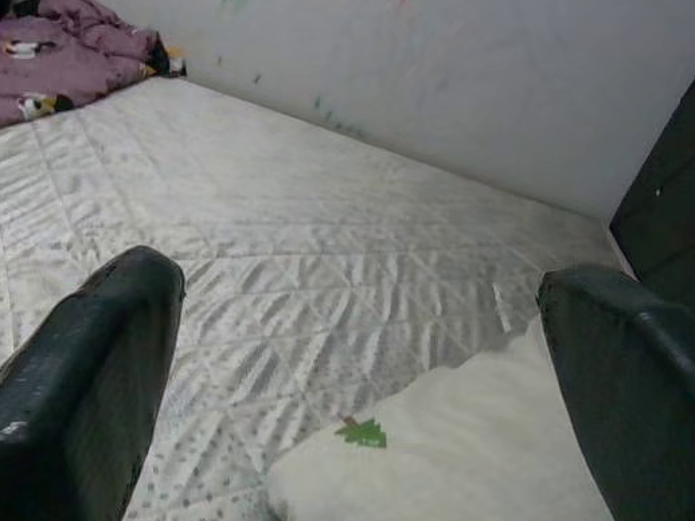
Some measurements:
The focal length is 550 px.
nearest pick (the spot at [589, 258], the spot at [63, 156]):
the spot at [63, 156]
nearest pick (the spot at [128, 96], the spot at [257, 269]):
the spot at [257, 269]
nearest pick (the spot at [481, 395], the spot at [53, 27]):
the spot at [481, 395]
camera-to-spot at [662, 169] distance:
4.1 ft
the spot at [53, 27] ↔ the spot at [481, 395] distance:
4.7 ft
